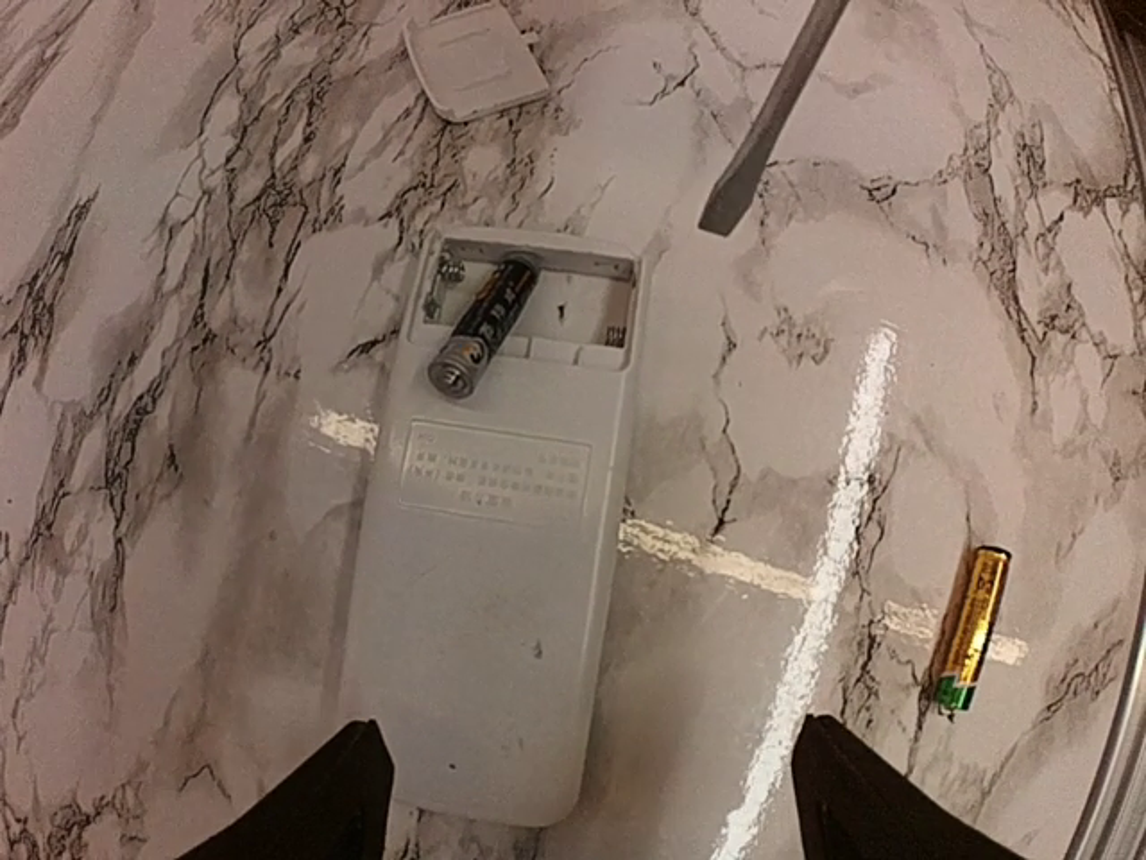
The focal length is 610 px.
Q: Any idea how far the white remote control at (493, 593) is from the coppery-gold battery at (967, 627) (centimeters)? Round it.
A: 12 cm
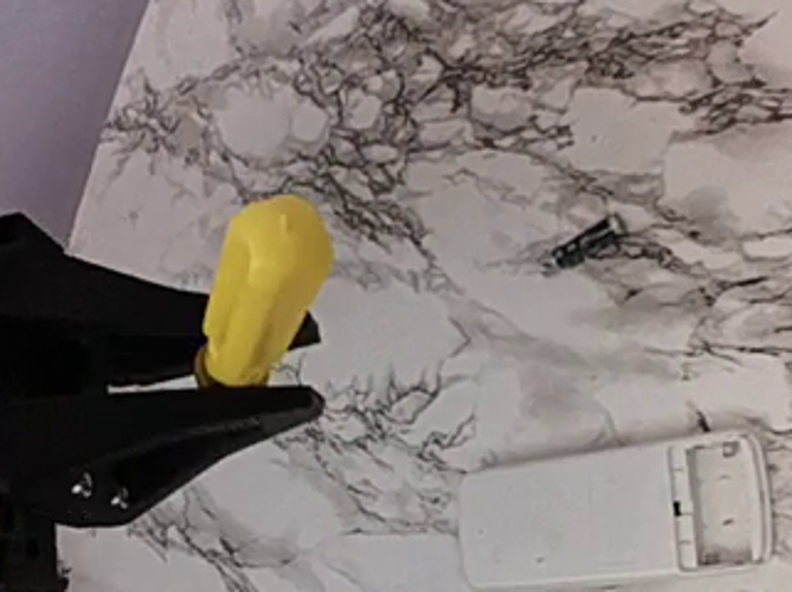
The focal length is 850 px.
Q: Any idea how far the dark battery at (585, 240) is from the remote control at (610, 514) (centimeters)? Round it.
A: 12 cm
